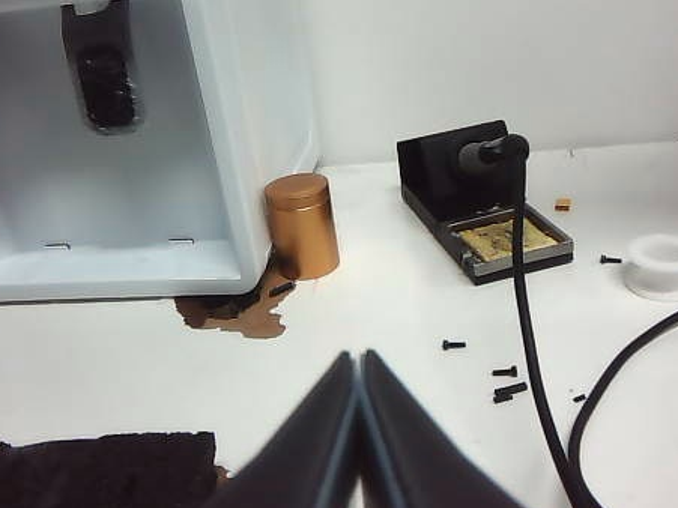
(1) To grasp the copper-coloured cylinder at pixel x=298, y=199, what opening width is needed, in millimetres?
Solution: around 43 millimetres
